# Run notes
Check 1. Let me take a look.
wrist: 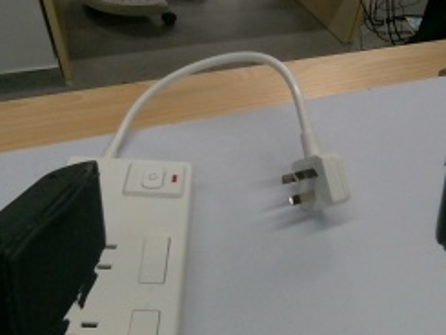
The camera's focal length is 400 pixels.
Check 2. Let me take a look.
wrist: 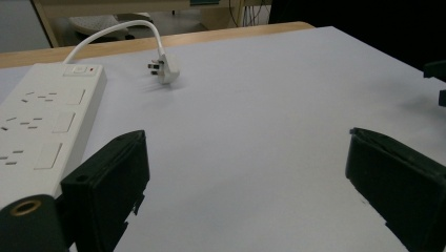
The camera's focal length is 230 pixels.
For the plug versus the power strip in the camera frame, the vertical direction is up.
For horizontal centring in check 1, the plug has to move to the left.
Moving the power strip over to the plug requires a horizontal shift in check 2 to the right.
